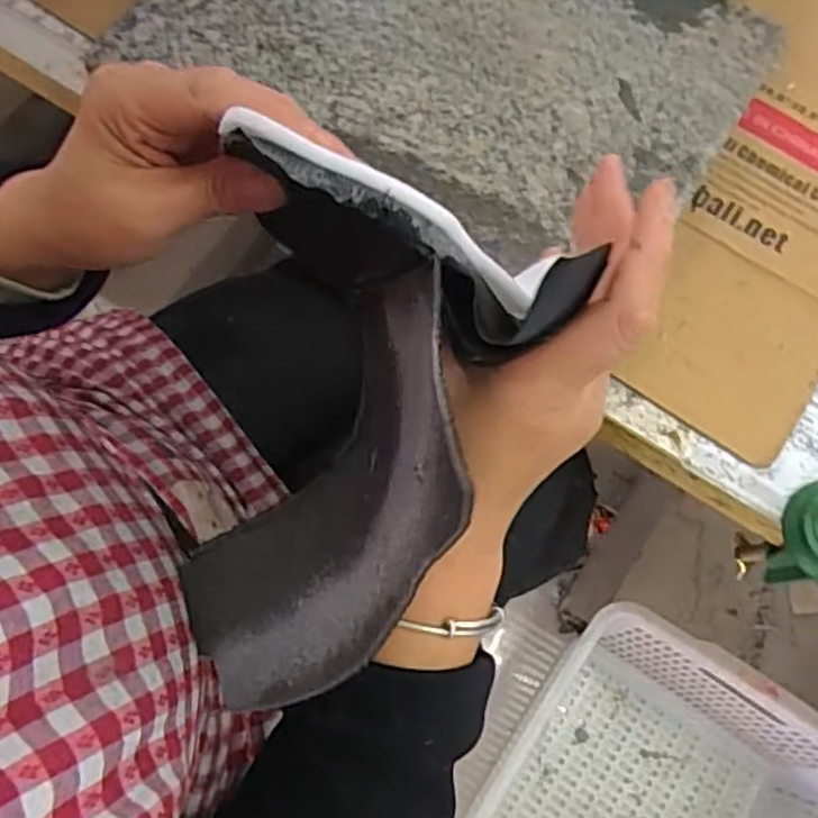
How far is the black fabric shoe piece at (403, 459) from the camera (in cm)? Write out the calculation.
Endpoints: (422, 197), (229, 709)
Actual size: about 19.3 cm
Size in the image = sqrt((422 - 229)^2 + (709 - 197)^2) = 547 px
Focal length: about 760 px
Distance from the camera = focal length * actual size / size in the image = 760 * 19.3 / 547 = 26.8 cm
